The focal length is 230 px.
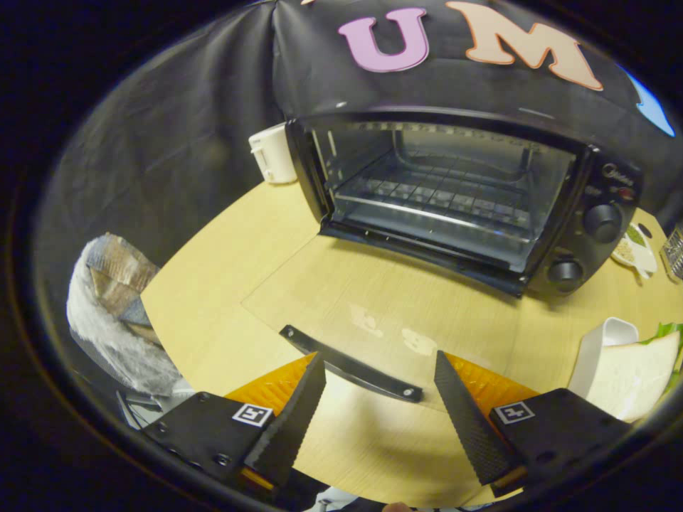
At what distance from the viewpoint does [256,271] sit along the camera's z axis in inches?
13.14

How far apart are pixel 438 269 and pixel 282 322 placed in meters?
0.20

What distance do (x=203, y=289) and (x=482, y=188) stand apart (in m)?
0.48

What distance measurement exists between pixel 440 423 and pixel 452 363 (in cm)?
9.4

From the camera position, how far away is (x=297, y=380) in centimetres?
10.6

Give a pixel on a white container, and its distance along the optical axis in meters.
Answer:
(273,153), 0.468 meters

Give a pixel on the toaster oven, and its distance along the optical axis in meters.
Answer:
(451, 199), 0.259 meters

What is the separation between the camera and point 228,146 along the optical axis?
2.190 feet

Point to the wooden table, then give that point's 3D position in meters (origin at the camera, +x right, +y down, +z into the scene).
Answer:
(223, 284), at (-0.190, 0.049, 0.337)

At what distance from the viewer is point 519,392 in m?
0.07

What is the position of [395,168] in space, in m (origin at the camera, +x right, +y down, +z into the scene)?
(0.086, -0.170, 0.362)

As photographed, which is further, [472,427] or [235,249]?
[235,249]

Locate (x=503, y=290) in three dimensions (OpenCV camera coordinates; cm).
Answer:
(15.5, 3.8, 18.4)

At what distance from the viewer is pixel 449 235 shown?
9.72 inches

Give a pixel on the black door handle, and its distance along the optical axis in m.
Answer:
(351, 364), 0.197 m

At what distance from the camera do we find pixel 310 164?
0.24 metres

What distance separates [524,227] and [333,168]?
24.1 cm

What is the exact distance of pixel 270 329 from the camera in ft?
0.83

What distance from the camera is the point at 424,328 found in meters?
0.20

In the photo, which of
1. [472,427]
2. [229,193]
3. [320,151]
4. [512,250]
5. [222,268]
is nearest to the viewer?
[472,427]

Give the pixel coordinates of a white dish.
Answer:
[597,352]

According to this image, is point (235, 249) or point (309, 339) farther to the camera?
point (235, 249)
